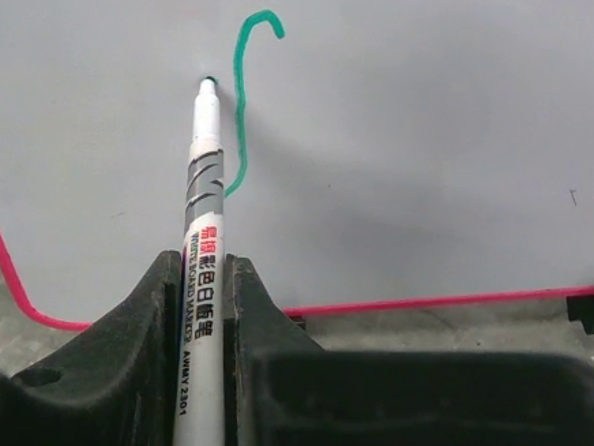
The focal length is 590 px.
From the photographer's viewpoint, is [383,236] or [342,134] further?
[383,236]

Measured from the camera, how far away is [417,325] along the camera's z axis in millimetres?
317

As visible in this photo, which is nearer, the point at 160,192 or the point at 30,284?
the point at 160,192

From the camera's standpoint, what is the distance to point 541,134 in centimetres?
23.0

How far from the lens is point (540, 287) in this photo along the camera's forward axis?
0.983 feet

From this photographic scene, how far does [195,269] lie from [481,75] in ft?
0.421

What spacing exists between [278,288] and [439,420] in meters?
0.239

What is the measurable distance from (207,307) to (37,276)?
0.503ft

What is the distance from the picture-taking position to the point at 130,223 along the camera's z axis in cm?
23.1

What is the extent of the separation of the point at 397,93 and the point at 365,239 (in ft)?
0.237

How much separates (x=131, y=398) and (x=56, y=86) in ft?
0.467

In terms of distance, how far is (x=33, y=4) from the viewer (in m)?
0.163

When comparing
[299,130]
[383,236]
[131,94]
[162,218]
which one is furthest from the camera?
[383,236]

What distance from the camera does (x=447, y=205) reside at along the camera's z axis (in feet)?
0.820

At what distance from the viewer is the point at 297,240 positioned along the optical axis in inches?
9.93

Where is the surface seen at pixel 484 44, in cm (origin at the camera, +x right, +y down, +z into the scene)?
(6.0, -5.8, 19.7)

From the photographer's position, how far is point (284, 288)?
273 millimetres

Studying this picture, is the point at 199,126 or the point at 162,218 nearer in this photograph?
the point at 199,126

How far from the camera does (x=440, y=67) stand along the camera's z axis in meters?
0.201

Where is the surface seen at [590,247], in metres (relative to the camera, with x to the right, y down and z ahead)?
(0.132, 0.011, 0.284)

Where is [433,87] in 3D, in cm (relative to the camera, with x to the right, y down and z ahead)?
(4.6, -4.7, 20.7)

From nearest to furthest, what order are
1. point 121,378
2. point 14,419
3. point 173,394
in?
point 14,419 → point 121,378 → point 173,394

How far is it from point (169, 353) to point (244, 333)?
21 mm
